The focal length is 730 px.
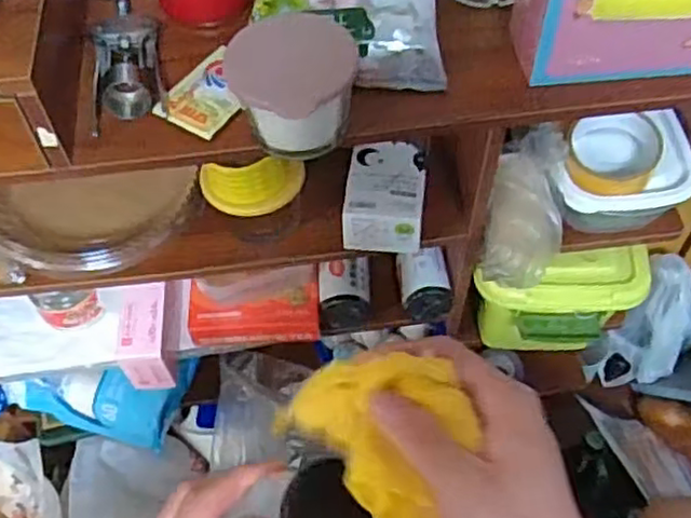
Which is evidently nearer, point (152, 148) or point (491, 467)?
point (491, 467)

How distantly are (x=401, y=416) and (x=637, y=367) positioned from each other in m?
1.013

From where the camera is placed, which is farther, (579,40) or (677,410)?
(677,410)

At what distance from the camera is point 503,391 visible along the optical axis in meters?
0.360

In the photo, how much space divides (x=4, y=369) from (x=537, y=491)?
64.9 centimetres

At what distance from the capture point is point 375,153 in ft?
2.287

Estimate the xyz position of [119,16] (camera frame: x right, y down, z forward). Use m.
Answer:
(-0.200, -0.214, 0.644)

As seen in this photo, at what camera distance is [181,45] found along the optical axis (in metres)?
0.639

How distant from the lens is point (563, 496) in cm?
35.1

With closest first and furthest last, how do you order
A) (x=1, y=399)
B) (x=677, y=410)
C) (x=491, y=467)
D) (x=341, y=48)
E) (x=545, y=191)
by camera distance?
(x=491, y=467)
(x=341, y=48)
(x=545, y=191)
(x=1, y=399)
(x=677, y=410)

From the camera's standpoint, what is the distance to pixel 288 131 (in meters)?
0.543

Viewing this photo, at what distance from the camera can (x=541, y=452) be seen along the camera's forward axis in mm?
354

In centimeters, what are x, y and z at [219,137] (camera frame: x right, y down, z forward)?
(-9.7, -9.3, 56.1)

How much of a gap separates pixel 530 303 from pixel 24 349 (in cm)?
55.7

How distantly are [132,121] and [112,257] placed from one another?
19.2 cm

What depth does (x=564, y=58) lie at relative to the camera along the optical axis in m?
0.549

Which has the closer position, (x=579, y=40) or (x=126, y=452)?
(x=579, y=40)

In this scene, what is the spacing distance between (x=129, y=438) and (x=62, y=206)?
30.6 centimetres

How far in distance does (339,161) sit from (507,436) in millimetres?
407

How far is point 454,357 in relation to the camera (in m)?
0.361

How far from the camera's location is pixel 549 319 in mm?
771

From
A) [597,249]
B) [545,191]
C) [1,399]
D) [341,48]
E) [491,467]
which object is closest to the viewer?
[491,467]

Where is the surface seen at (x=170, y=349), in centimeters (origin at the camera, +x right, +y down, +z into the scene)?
(-19.6, 10.1, 81.6)
